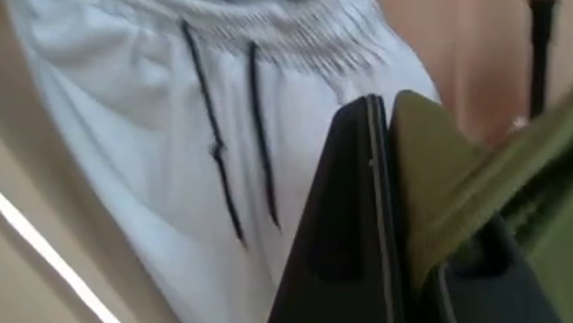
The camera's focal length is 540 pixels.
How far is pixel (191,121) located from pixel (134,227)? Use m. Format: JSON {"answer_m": 0.237}
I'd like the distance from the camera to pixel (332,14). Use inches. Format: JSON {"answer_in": 10.3}
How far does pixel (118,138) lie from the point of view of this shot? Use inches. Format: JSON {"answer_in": 20.3}
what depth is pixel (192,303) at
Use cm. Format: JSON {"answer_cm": 65.1}
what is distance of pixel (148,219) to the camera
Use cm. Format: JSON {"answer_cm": 58.5}
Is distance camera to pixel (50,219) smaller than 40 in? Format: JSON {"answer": true}
